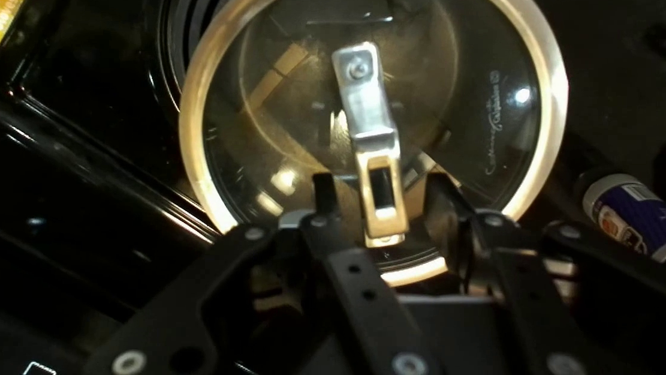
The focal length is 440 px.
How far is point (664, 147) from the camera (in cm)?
34.7
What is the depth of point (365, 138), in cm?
16.7
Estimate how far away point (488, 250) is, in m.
0.112
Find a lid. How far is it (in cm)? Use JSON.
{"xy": [467, 90], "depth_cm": 27.7}
